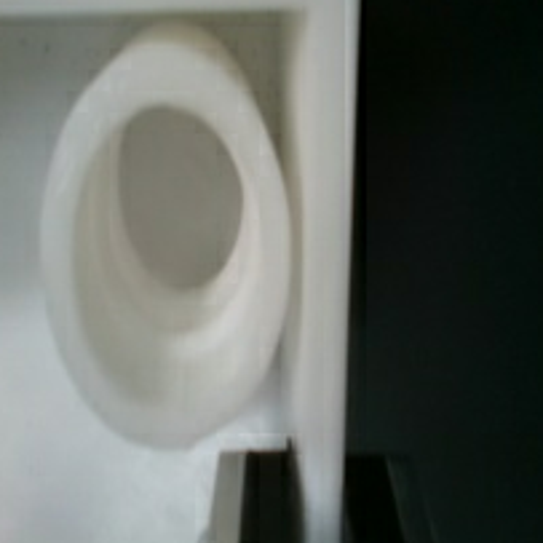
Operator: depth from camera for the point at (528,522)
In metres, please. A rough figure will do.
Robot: 0.13 m.
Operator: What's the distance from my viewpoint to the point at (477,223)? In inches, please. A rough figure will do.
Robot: 4 in.
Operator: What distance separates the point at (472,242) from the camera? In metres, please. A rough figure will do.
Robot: 0.11 m.
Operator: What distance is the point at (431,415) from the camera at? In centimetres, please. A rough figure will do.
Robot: 11 cm.
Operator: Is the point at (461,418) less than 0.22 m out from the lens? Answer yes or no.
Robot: Yes.
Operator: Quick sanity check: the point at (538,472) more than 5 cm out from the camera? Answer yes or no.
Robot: Yes.
